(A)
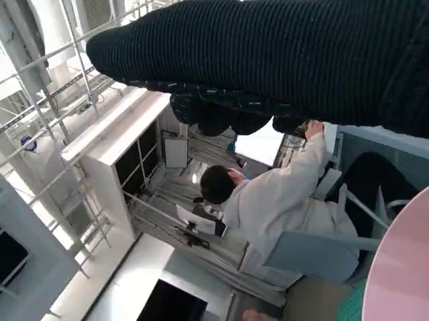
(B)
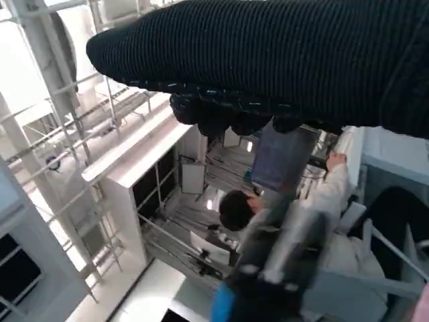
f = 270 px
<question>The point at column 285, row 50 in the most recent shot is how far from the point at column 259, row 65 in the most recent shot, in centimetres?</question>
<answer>0.7 cm.</answer>
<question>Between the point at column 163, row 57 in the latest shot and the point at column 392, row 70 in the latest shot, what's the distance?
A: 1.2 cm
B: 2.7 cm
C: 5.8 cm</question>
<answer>C</answer>
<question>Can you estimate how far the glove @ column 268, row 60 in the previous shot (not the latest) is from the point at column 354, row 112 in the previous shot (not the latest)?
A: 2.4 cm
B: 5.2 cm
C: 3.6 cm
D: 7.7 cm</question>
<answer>A</answer>
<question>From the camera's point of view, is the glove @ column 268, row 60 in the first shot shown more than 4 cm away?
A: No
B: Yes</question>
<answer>B</answer>
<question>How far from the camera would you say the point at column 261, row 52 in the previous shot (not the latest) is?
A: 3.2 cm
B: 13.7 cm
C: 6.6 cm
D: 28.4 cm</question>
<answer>C</answer>
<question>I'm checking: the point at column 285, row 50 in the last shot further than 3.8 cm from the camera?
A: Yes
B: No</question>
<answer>A</answer>
